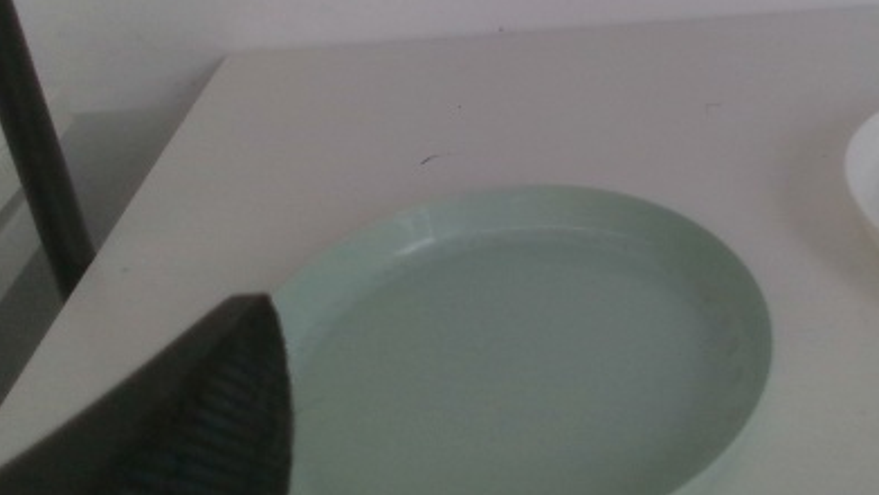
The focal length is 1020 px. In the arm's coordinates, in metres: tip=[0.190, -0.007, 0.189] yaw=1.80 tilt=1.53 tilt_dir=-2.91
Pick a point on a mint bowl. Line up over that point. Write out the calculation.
Mint bowl: pixel (527, 343)
Spot straight below the gripper: below the picture
Gap right in the picture ≈ -0.027 m
Gap up in the picture ≈ 0.213 m
Picture right, in the arm's axes = (cos(yaw), sin(yaw)) = (cos(1.80), sin(1.80)) = (-0.227, 0.974)
Picture up, in the arm's axes = (-sin(yaw), cos(yaw)) = (-0.974, -0.227)
Move = gap right · picture right + gap up · picture up = -0.027 · (-0.227, 0.974) + 0.213 · (-0.974, -0.227) = (-0.201, -0.075) m
Goal = tip + move = (0.190, -0.007) + (-0.201, -0.075) = (-0.011, -0.082) m
Distance to move = √((-0.201)² + (-0.075)²) = 0.215 m
Lined up to begin with (within 0.02 m)? 0.215 ≥ 0.02, so no
